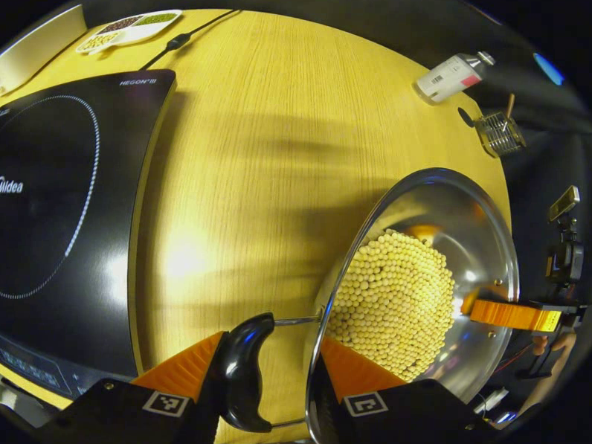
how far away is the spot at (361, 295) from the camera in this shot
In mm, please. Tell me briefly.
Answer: Somewhere near 196 millimetres.
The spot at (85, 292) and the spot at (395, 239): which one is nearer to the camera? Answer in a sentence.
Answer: The spot at (85, 292) is closer to the camera.
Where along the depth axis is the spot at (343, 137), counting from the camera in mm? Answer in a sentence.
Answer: The depth is 242 millimetres.
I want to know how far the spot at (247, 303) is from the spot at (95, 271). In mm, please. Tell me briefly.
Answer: Just about 127 millimetres.
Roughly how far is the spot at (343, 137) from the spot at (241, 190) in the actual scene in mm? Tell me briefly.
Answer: Looks like 131 millimetres.
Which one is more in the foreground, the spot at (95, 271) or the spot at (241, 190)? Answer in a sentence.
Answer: The spot at (95, 271) sits closer.
